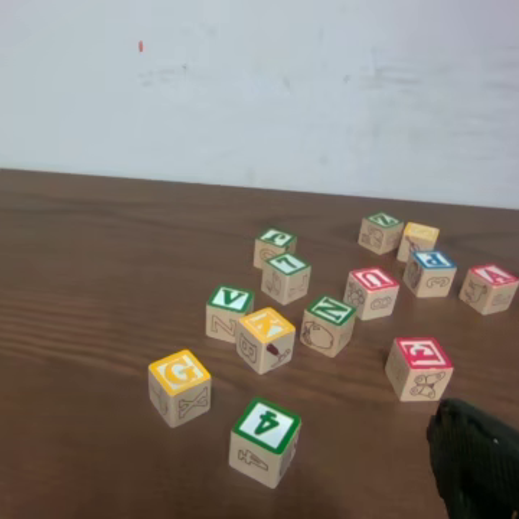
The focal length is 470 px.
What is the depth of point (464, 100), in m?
0.523
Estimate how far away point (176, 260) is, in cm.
46.0
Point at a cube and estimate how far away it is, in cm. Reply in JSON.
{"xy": [265, 430], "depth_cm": 25.6}
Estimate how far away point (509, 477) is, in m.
0.070
